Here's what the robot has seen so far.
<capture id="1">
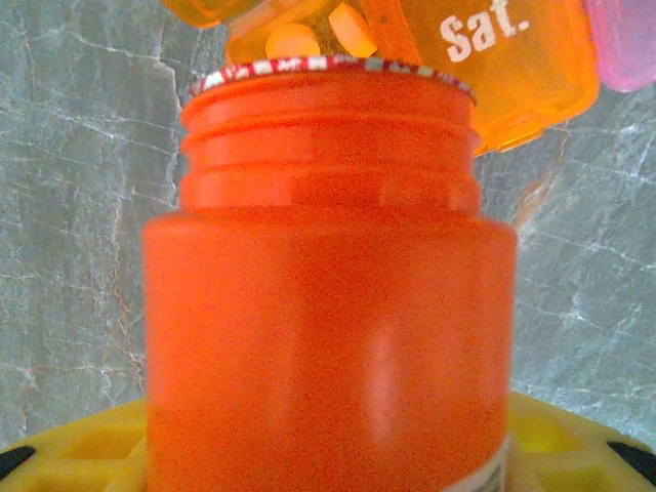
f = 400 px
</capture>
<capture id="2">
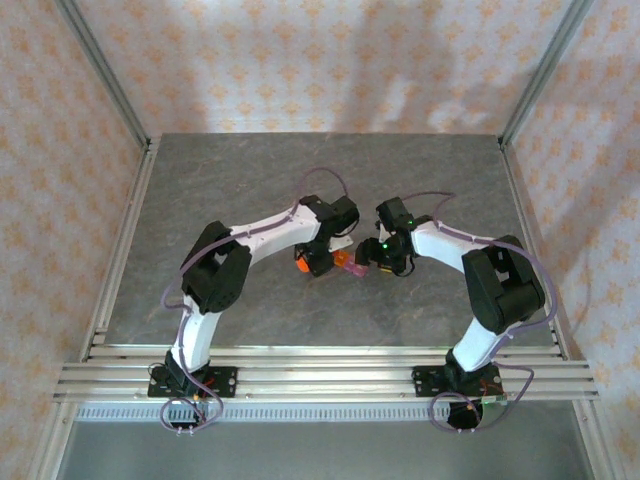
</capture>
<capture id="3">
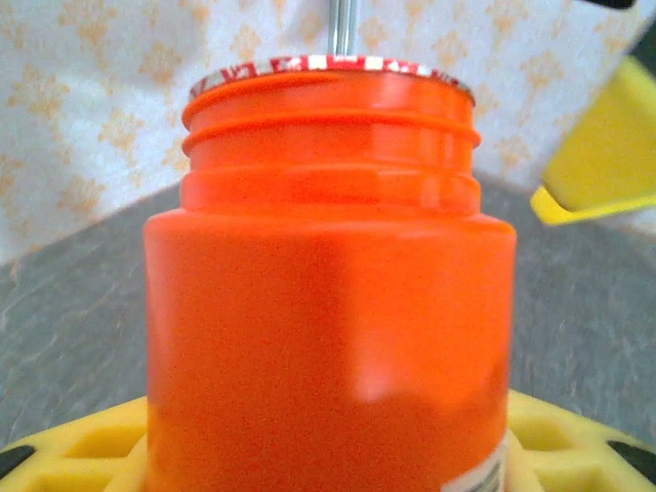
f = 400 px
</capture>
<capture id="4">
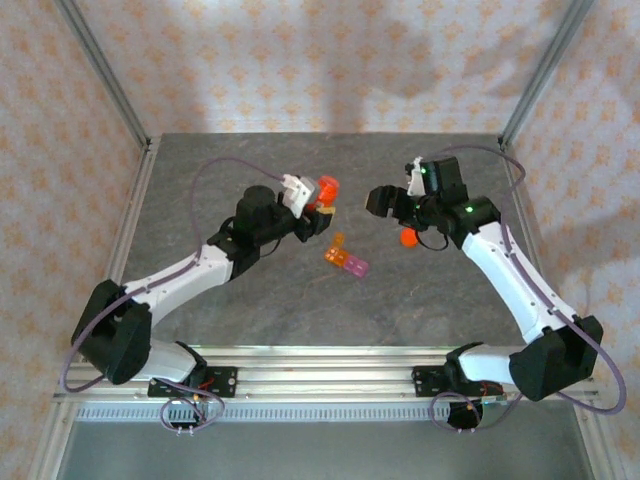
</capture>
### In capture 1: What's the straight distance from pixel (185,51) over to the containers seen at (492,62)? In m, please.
0.069

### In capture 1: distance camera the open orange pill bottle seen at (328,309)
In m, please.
0.047

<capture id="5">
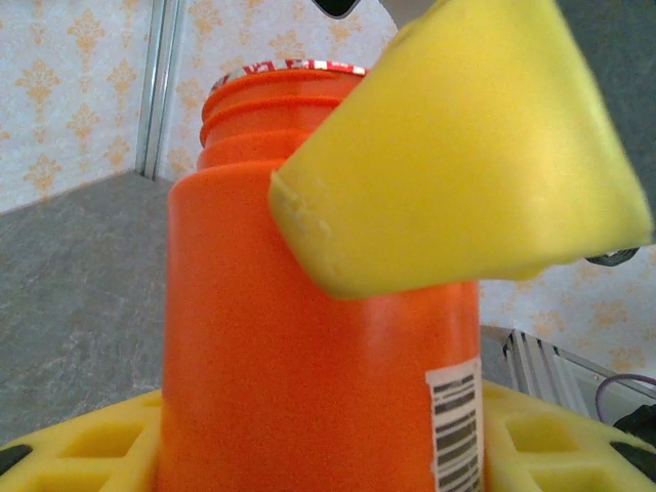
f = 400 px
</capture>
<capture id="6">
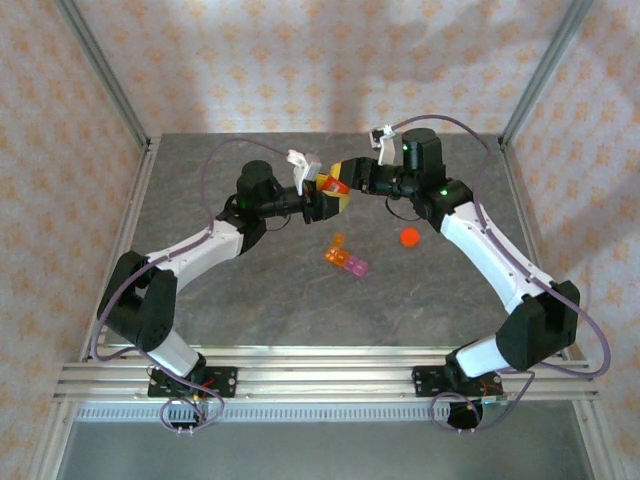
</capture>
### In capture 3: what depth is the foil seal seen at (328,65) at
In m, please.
0.049

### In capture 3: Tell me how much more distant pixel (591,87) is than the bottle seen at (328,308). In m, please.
0.490

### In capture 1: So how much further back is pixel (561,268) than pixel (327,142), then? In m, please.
0.054

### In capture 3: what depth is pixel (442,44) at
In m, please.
0.631

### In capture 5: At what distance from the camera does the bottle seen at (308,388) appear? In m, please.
0.049

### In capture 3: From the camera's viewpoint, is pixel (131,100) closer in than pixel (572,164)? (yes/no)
no

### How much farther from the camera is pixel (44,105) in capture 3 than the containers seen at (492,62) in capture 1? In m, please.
0.354

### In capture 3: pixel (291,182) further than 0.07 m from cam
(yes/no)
no

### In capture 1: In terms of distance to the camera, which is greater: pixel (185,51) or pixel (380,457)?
pixel (185,51)

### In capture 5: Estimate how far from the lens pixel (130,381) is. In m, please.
0.379

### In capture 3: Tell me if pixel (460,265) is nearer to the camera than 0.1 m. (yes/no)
yes

